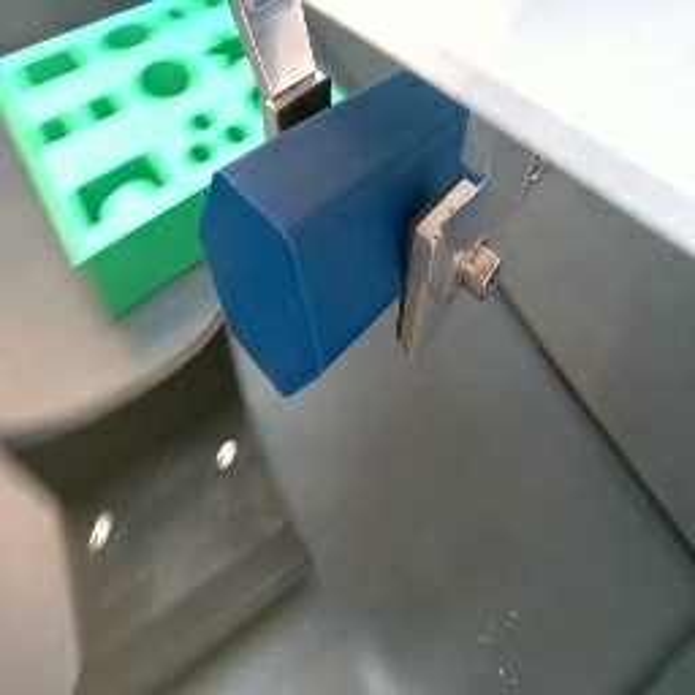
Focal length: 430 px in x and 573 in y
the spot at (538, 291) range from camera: 12.4 inches
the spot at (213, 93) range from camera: 14.3 inches
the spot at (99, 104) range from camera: 14.1 inches
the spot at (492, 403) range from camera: 11.6 inches
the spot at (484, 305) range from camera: 13.1 inches
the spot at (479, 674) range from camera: 8.8 inches
